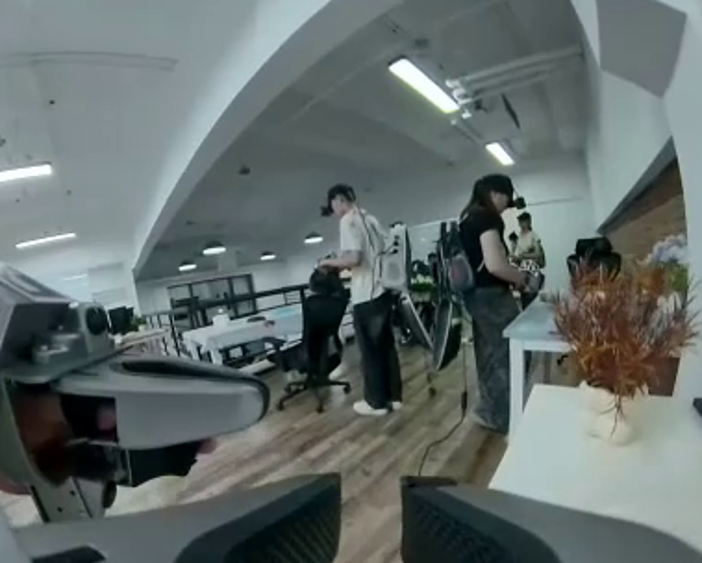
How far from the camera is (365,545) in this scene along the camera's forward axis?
787 mm

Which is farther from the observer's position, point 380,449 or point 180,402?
point 380,449

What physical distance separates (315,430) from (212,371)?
1.899 metres

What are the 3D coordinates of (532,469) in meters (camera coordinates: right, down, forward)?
(0.227, 0.226, 0.255)

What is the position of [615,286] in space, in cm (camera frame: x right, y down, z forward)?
(29.3, -0.9, 24.0)

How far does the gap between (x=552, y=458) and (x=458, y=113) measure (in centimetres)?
375.4

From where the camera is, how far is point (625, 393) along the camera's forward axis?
0.782 ft

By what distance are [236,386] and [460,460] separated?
1.515 metres

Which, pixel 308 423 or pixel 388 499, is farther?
pixel 308 423

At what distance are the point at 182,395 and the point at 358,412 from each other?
6.751ft

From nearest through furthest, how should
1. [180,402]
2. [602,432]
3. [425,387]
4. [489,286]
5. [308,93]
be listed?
[180,402]
[602,432]
[489,286]
[425,387]
[308,93]

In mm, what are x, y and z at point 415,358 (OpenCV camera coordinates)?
(719, 840, 2953)

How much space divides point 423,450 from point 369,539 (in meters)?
0.642

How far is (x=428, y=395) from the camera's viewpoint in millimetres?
2025

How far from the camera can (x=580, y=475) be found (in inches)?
8.62

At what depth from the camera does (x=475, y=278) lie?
1.376 meters

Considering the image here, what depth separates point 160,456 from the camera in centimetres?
13.8

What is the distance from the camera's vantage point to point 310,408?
2.127 m

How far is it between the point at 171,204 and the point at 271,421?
2.536 m

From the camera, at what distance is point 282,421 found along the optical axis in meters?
1.976

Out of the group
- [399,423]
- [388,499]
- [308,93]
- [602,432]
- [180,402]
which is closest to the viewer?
[180,402]

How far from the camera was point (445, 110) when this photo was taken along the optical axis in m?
2.969

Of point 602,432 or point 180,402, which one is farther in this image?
point 602,432
